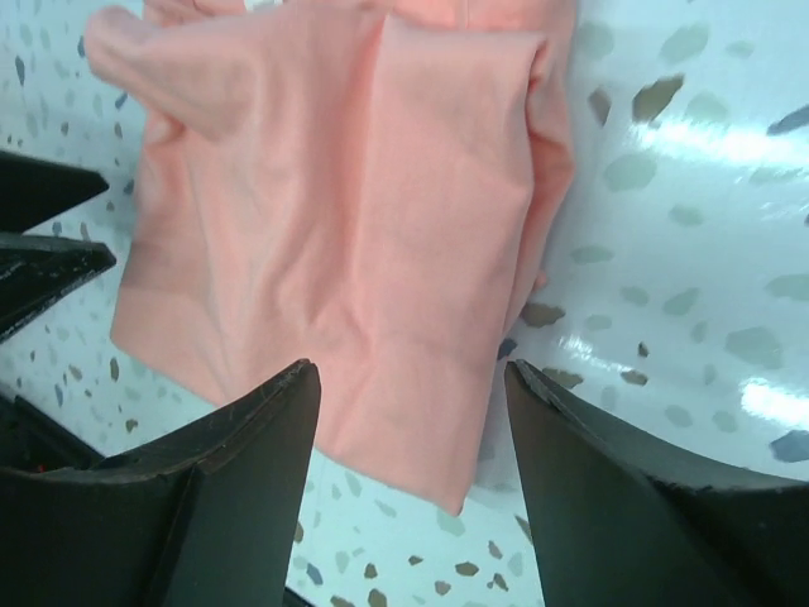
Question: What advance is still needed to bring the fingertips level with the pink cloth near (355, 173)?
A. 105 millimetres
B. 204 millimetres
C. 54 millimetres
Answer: A

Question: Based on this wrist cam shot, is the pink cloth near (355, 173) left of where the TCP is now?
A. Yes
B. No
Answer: A

